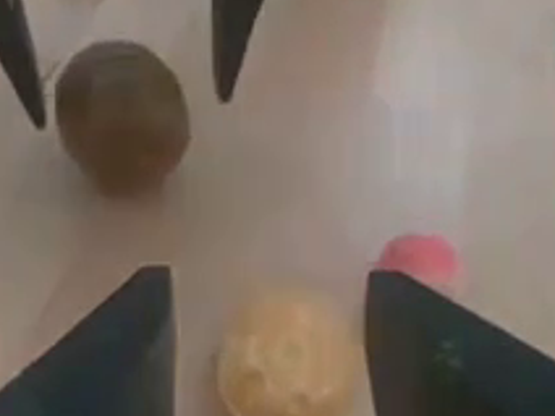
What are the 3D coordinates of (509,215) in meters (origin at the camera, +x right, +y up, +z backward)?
(0.094, -0.003, -0.364)

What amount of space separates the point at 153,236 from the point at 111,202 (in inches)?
0.95

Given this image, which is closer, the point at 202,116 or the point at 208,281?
the point at 208,281

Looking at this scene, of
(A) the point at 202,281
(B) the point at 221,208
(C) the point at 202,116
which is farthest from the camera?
(C) the point at 202,116

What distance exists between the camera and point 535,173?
1.260ft

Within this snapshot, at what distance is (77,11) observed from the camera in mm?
424

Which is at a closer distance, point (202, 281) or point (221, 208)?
point (202, 281)

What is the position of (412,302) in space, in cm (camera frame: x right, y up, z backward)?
(1.4, -1.0, -9.6)

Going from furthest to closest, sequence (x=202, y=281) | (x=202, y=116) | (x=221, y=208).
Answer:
1. (x=202, y=116)
2. (x=221, y=208)
3. (x=202, y=281)

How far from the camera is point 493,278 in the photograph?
0.34 meters

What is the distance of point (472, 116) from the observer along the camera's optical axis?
406mm

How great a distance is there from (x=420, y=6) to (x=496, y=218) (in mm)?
153

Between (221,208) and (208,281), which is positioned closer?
(208,281)

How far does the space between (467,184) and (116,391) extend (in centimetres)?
31.1

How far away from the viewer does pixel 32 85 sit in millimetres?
301

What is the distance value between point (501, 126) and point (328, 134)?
82mm

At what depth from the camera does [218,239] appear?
0.33m

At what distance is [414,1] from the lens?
468 millimetres

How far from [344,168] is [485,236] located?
2.50 inches

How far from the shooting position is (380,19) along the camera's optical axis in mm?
451

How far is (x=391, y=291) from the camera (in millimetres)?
102

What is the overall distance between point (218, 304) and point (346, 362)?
0.210 ft

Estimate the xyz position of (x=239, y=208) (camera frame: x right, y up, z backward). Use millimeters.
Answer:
(-16, 0, -345)
